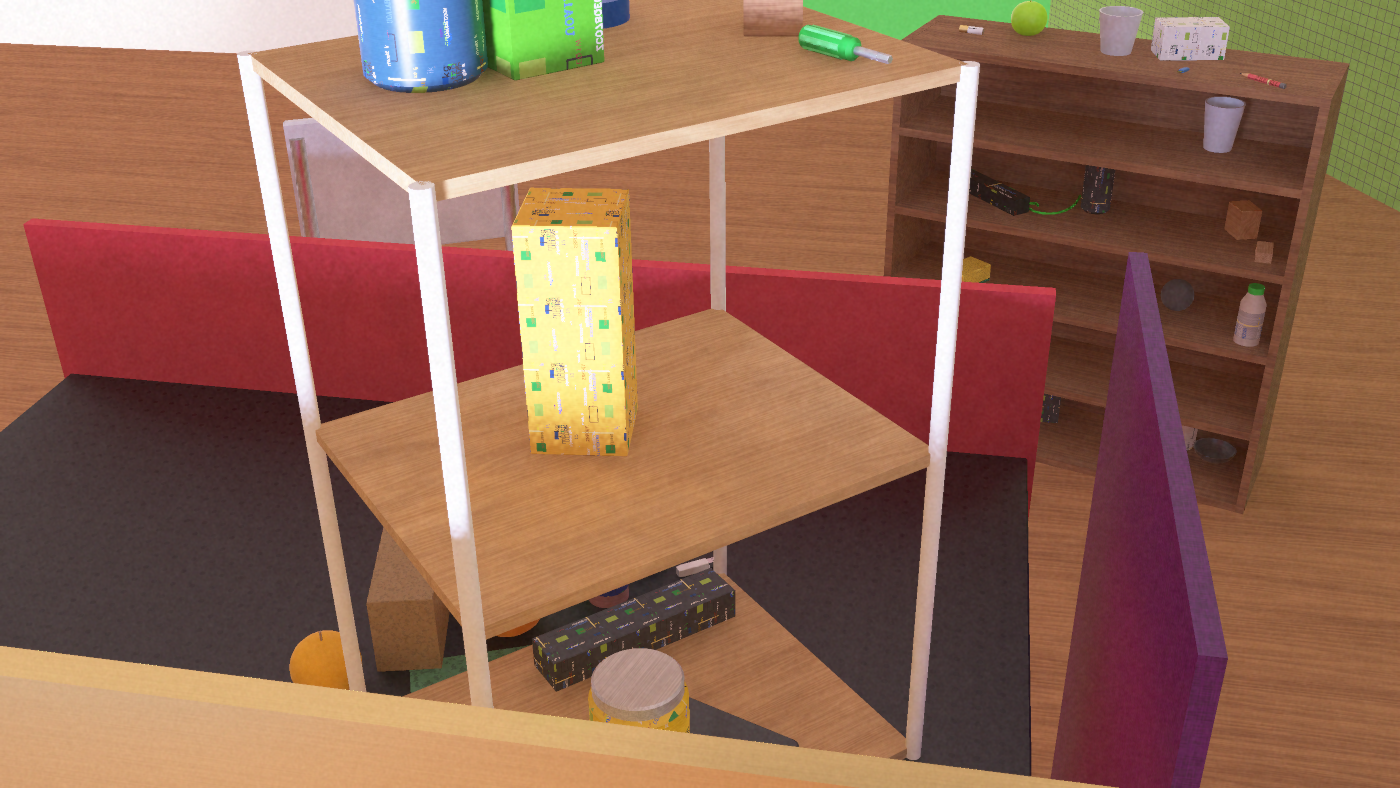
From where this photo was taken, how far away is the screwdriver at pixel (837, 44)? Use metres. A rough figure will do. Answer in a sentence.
The camera is 1.0 m from the screwdriver at pixel (837, 44).
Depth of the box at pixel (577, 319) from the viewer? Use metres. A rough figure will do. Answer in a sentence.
The camera is 1.1 m from the box at pixel (577, 319).
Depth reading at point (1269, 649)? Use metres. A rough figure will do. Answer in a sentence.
The camera is 2.6 m from point (1269, 649).
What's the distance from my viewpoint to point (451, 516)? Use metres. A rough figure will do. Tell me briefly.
Estimated at 0.9 m.
